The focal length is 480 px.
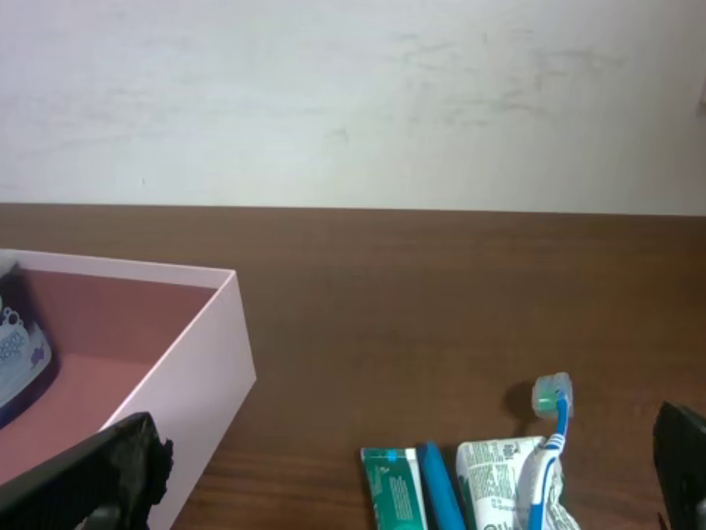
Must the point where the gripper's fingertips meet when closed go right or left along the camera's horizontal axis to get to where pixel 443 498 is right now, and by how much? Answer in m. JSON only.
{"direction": "right", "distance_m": 0.041}

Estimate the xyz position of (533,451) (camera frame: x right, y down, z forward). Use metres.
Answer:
(0.098, 0.101, 0.252)

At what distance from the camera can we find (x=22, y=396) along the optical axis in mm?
334

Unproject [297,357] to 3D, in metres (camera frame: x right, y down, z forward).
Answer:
(-0.042, 0.072, 0.378)

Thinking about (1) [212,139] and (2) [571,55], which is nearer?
(2) [571,55]

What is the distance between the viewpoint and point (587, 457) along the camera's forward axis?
0.925 feet

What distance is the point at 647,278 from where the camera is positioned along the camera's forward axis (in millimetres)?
456

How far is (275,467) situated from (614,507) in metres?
0.194

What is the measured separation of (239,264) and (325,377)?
0.204 meters

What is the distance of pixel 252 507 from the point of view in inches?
10.54

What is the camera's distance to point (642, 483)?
264 millimetres

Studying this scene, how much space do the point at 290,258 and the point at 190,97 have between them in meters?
0.243

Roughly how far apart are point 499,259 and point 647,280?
14.8 cm

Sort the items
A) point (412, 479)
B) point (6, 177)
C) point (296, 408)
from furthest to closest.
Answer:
point (6, 177), point (296, 408), point (412, 479)

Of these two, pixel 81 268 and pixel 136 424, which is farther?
pixel 81 268

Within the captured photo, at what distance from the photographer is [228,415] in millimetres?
313

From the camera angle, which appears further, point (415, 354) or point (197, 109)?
point (197, 109)

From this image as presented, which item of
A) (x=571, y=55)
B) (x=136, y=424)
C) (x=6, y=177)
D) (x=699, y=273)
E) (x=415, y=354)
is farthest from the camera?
(x=6, y=177)

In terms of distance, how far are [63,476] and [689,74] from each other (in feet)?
2.144

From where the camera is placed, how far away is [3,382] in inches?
12.49

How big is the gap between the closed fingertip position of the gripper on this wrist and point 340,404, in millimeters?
245

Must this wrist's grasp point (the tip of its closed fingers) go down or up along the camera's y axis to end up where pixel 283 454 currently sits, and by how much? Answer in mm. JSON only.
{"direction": "down", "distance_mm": 82}

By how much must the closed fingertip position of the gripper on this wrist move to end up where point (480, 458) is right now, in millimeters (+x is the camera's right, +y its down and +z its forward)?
(62, 70, 157)

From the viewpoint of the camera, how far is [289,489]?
0.276 metres

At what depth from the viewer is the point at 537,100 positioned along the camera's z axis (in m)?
0.541

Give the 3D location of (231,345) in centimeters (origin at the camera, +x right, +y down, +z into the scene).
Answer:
(-7.6, 5.1, 30.9)

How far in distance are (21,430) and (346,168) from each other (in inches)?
16.55
